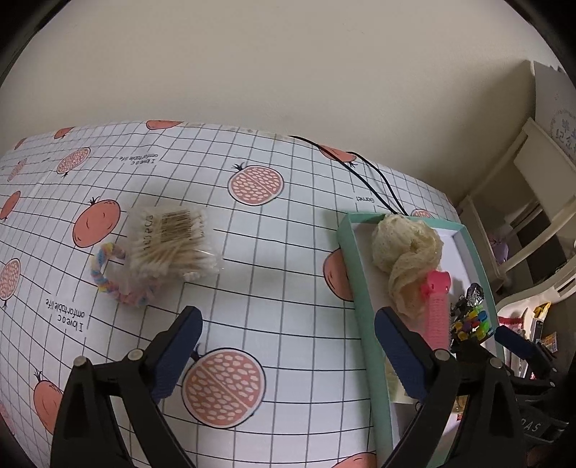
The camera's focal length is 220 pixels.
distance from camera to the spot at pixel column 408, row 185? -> 32.8 centimetres
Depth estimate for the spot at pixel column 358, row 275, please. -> 19.0 centimetres
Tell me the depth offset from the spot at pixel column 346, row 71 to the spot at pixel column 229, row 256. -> -5.0 centimetres
